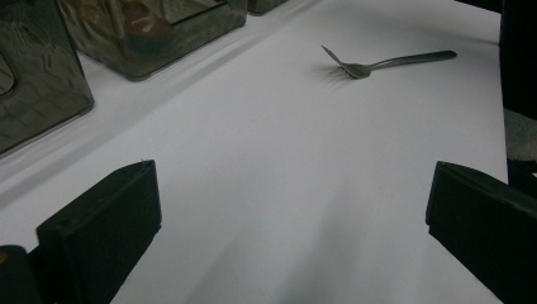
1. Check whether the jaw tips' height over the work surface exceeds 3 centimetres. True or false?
true
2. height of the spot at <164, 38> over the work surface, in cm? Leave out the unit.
2.6
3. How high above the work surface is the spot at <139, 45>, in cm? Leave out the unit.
2.9
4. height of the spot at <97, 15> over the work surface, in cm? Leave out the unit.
4.5
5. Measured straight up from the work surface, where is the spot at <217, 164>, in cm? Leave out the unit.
0.0
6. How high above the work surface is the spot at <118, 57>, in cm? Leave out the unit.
1.9
